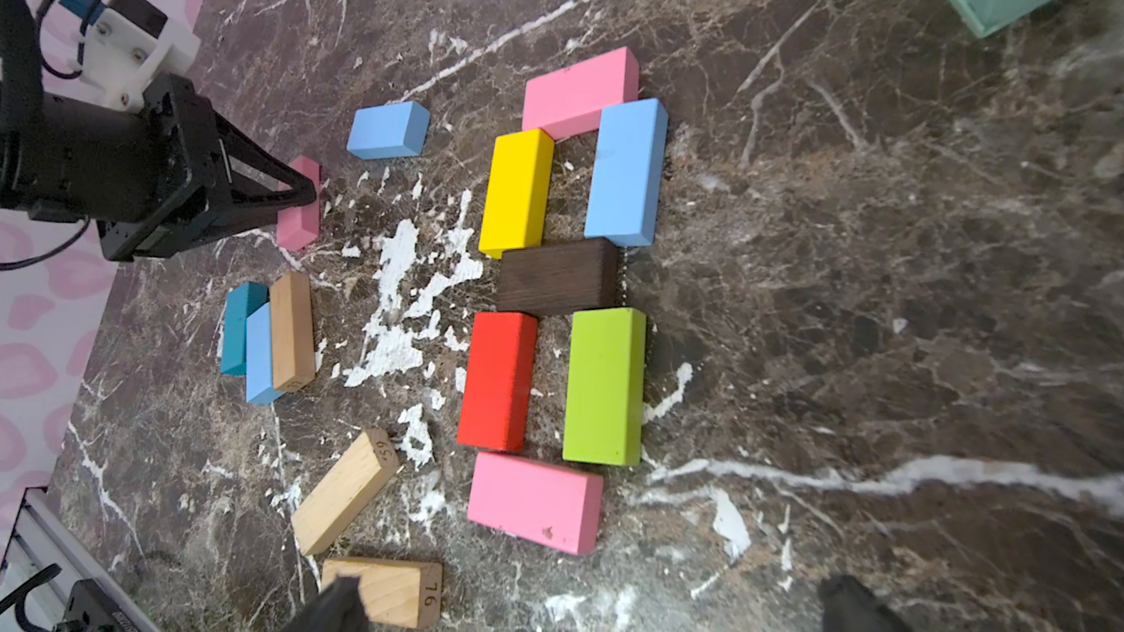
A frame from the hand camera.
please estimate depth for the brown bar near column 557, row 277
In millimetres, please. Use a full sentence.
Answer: The camera sees the brown bar near column 557, row 277 at a depth of 241 mm.
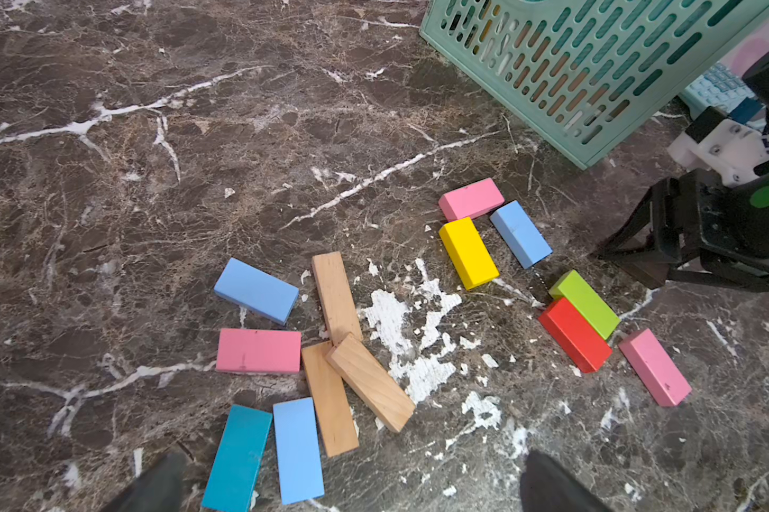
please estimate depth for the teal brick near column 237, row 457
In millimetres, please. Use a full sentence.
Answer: The camera sees the teal brick near column 237, row 457 at a depth of 241 mm.
